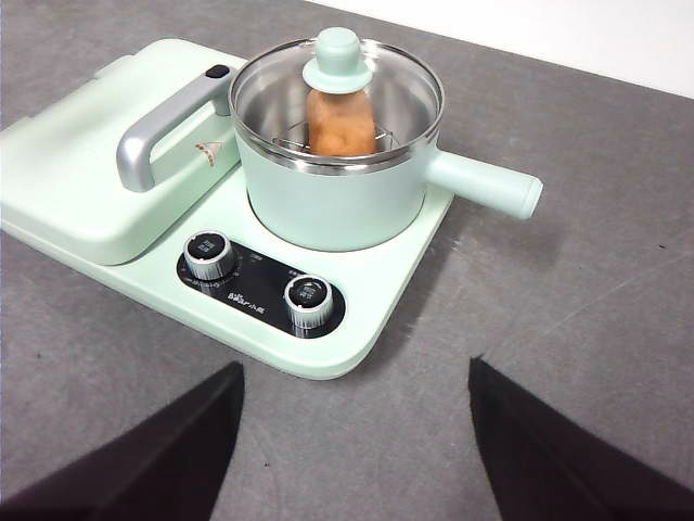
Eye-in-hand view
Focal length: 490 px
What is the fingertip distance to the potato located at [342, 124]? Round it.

26 cm

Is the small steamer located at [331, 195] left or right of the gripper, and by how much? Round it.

Left: 2 cm

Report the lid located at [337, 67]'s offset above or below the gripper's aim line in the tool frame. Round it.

Up: 7 cm

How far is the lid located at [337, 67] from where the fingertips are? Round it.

26 cm

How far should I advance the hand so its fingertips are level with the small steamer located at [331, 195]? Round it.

23 cm

